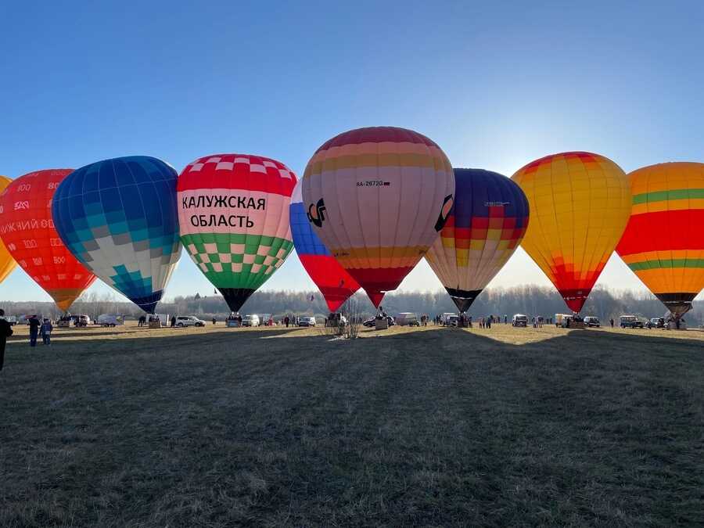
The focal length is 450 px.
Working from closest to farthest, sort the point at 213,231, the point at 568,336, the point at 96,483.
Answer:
the point at 96,483, the point at 568,336, the point at 213,231

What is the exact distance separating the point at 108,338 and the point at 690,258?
36.1 m

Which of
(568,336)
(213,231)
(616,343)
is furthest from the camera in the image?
(213,231)

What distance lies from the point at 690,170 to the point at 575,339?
19333 millimetres

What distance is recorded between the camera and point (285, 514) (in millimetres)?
4094

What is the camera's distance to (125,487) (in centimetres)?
459

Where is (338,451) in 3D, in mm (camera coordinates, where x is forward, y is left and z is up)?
(5703, 172, -2358)

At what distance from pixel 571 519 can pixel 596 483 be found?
0.98 m

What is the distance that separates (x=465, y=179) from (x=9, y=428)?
24.4 m

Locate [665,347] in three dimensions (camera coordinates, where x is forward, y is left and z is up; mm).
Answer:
(17375, -11988, -3203)

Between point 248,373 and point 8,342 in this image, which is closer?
point 248,373

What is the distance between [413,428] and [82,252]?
28078 millimetres

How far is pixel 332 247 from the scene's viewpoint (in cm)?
2269

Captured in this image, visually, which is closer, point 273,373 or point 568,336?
point 273,373

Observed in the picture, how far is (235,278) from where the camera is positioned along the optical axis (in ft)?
101

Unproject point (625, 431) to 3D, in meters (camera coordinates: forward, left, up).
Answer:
(6.39, -3.85, -2.35)

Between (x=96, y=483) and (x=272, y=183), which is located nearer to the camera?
(x=96, y=483)

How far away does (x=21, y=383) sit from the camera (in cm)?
990

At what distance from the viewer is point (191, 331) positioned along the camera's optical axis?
3034cm

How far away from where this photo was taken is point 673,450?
218 inches

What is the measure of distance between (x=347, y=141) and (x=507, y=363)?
13480mm

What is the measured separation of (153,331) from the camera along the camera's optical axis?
30047 mm

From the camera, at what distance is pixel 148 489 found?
455cm
